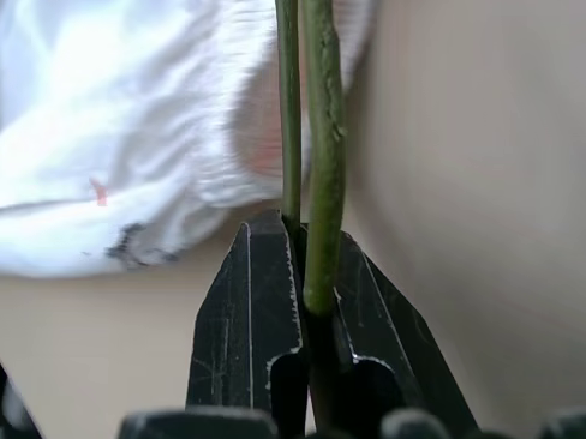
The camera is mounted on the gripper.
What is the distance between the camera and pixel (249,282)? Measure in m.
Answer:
0.067 m
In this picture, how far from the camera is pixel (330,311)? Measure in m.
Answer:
0.067 m
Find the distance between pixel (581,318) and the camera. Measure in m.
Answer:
0.112 m
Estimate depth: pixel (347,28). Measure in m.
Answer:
0.134 m
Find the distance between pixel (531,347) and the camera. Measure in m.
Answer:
0.117 m
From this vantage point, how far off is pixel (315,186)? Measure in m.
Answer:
0.061 m
